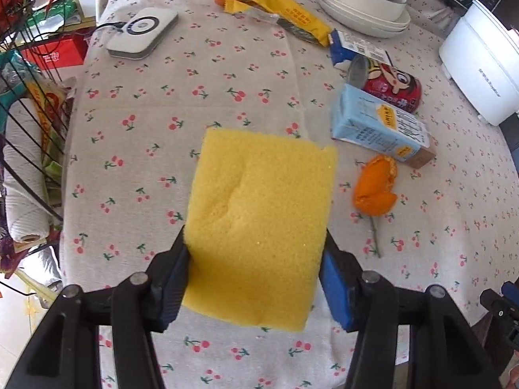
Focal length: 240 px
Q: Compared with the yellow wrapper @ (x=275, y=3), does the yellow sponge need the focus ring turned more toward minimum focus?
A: Yes.
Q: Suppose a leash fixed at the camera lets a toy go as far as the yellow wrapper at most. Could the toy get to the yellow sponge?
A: Yes.
